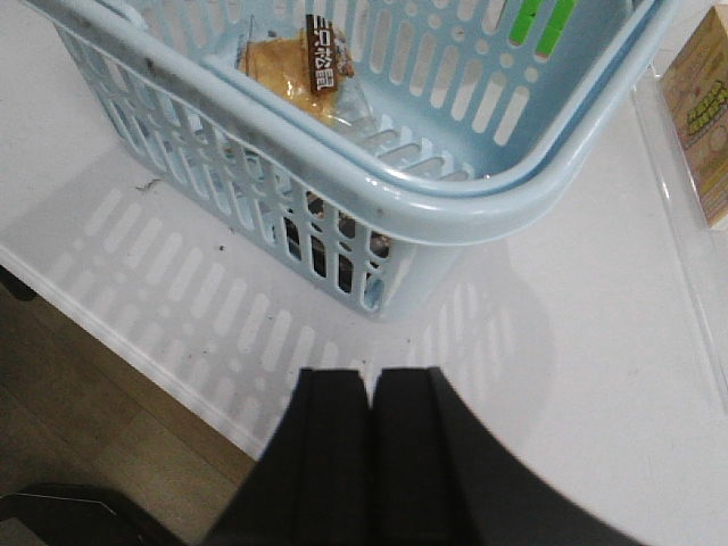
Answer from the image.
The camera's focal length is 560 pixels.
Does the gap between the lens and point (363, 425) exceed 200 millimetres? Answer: No.
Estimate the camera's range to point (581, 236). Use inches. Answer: 16.7 inches.
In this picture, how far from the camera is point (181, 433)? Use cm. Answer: 107.7 centimetres.
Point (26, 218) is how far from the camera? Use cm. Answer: 38.8 centimetres.
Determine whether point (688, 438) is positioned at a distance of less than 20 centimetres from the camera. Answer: No.
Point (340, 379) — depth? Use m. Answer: 0.111 metres.
